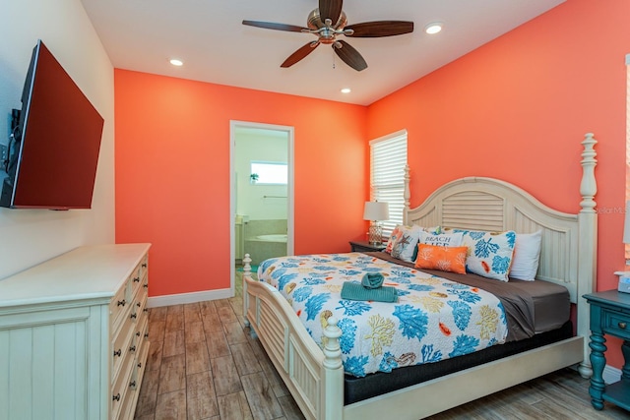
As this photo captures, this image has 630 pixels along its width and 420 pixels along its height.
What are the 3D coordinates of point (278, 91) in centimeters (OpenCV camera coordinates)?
(-52, -166, 423)

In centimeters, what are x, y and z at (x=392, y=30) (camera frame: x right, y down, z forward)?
(56, -130, 219)

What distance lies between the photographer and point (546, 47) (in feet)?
8.04

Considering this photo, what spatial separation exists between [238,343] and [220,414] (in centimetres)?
90

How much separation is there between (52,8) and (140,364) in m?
2.38

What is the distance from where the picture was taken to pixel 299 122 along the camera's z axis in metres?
4.40

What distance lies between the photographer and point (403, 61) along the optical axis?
3.31 metres

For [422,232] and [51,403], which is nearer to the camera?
[51,403]

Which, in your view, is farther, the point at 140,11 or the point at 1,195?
the point at 140,11

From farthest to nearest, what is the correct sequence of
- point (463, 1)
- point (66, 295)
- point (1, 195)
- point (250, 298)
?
1. point (250, 298)
2. point (463, 1)
3. point (1, 195)
4. point (66, 295)

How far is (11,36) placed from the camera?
1.47 metres

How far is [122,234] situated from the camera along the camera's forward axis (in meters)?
3.56

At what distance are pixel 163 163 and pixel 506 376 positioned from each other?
3.92 meters

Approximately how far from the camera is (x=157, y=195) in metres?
3.71

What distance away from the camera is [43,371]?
1175 mm

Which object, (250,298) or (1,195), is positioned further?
(250,298)

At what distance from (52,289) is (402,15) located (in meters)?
2.94

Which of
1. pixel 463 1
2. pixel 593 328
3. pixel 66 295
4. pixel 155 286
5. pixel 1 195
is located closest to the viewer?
pixel 66 295

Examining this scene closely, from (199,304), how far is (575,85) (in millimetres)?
4276

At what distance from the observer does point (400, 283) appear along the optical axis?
2168mm

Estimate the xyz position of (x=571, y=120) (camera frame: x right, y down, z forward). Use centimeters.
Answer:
(197, -69, 231)

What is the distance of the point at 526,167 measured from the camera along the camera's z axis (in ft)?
8.59

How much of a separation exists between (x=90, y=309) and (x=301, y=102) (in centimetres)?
383
